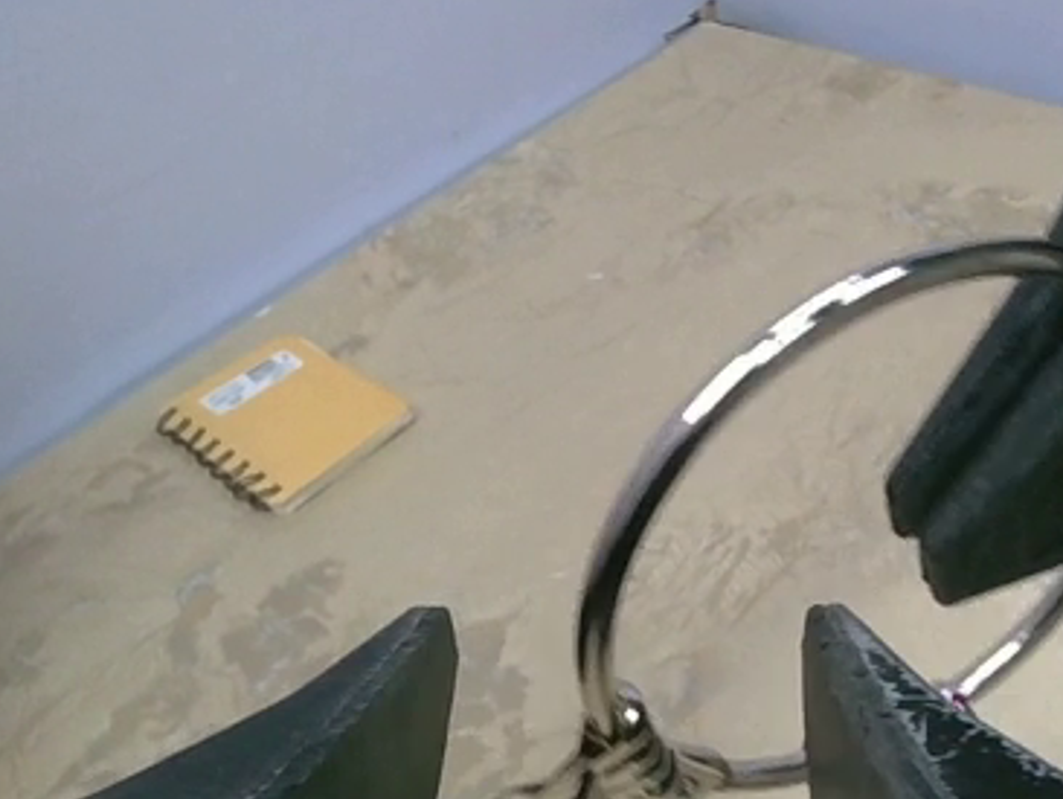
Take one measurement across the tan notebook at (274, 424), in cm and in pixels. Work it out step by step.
Physical size ≈ 8.3 cm
Edge pixels: (209, 473), (349, 369)
Size in pixels = √((349 − 209)² + (473 − 369)²) = 174 px
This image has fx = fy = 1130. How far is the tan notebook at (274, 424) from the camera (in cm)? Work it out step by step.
Distance = focal length × physical size ÷ size in pixels = 1130 × 8.3 ÷ 174 = 53.9 cm
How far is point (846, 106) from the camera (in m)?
0.724
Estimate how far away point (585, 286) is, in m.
0.610
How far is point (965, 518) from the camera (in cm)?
13.6
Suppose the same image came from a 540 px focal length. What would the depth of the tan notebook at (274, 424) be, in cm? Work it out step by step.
Distance = focal length × physical size ÷ size in pixels = 540 × 8.3 ÷ 174 = 25.8 cm
